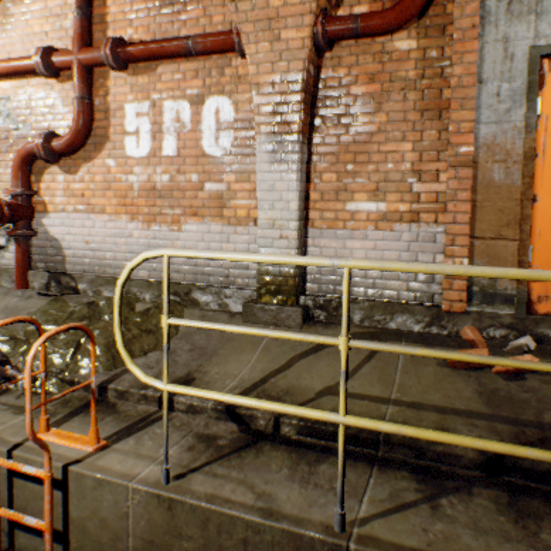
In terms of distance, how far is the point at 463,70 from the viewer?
3610 millimetres

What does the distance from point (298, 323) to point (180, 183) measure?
6.69ft

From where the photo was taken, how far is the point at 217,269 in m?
4.94

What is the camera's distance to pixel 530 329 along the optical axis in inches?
149

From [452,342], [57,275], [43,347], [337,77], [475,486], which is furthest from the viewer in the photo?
[57,275]

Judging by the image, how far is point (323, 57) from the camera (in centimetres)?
419

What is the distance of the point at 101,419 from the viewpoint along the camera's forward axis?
3425 millimetres

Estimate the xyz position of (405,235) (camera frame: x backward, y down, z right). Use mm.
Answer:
(-4142, -383, 1216)

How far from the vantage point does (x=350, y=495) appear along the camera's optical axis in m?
2.57

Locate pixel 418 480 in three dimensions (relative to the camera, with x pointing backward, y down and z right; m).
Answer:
(-2.70, 1.17, 0.83)

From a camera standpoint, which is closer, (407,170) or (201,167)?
(407,170)

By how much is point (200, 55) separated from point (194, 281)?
2426 mm

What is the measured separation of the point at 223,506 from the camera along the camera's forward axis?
2480 millimetres

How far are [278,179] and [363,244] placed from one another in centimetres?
103

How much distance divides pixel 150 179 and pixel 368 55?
2692 millimetres

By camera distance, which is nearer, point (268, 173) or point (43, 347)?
point (43, 347)

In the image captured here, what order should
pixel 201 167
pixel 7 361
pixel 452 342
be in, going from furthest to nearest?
pixel 201 167, pixel 452 342, pixel 7 361

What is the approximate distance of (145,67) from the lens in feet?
16.2

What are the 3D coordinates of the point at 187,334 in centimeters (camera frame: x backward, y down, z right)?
(-457, 56, -86)

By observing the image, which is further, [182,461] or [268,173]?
[268,173]

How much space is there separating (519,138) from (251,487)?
3306 mm

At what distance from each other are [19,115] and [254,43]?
346 centimetres

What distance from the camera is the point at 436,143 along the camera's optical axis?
3925mm
